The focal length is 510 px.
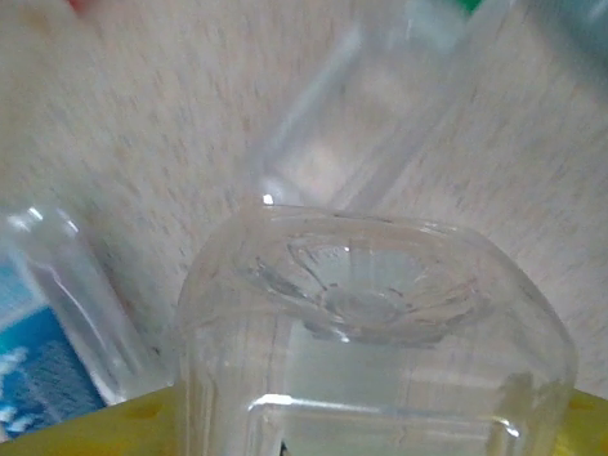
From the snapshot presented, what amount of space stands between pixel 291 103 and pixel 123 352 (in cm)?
14.7

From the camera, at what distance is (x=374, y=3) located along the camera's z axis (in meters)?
0.257

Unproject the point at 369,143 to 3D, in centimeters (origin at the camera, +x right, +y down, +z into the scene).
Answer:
(2.6, -3.3, 19.7)

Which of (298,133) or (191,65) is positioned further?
(191,65)

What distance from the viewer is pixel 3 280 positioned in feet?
0.687

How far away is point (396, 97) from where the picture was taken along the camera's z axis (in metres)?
0.205

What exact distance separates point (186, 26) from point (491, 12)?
15.0 cm

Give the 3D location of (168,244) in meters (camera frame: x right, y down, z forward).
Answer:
(-0.068, 0.008, 0.259)

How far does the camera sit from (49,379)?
0.674 ft

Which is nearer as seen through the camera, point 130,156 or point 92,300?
point 92,300

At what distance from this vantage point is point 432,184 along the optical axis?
25.5cm

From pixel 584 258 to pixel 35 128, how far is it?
0.947 feet

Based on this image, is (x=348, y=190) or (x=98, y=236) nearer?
(x=348, y=190)

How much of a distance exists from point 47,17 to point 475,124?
225mm

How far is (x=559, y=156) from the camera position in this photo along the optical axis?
0.252m

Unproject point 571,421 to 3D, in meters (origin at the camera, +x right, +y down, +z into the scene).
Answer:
(0.039, 0.028, 0.070)

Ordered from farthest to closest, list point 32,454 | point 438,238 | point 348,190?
point 438,238
point 348,190
point 32,454

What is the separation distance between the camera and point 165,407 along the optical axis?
8.1 cm

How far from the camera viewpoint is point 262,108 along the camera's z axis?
0.258m

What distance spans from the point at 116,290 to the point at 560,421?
9.08 inches

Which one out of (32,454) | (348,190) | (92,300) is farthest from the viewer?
(92,300)

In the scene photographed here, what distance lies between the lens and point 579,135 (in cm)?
25.2

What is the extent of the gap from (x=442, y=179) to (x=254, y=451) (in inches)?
8.01
